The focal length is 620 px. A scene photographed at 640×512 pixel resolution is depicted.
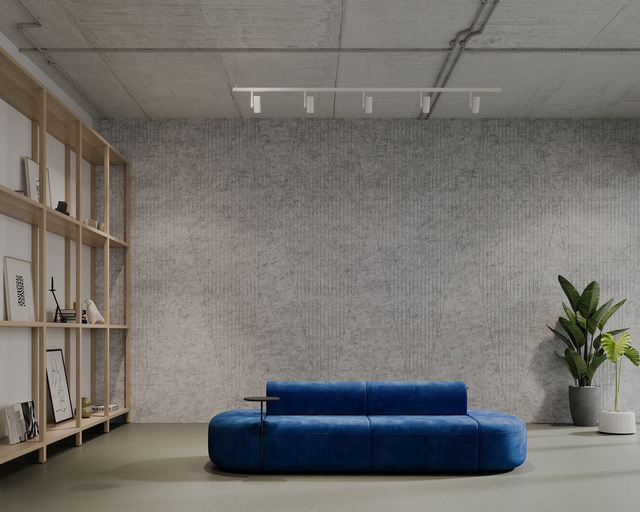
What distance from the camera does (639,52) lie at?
5.80 meters

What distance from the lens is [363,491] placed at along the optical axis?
4320mm

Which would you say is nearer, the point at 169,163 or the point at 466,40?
the point at 466,40

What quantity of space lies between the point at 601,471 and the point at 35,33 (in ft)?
19.4

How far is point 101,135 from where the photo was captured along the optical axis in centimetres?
769

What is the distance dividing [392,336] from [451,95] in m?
2.87

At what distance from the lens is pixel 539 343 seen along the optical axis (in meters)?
7.50

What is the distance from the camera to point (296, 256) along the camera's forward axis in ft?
24.8

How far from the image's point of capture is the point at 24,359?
216 inches

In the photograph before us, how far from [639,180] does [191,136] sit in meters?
5.53

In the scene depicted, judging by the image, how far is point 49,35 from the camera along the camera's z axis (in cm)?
542

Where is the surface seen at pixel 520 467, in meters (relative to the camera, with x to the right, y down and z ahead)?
(1.61, 1.70, 5.01)

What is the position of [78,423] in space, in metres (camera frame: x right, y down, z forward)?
(-2.27, 1.58, 5.88)

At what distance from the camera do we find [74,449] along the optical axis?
19.0 feet

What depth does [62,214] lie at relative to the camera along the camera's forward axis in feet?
18.0

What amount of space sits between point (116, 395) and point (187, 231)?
2.11 m

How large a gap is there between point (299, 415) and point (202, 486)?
1166 mm

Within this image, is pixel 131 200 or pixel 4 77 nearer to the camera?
pixel 4 77

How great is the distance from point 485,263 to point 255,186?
2.96 m

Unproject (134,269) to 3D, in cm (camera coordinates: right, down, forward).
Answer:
(-224, 16, 754)
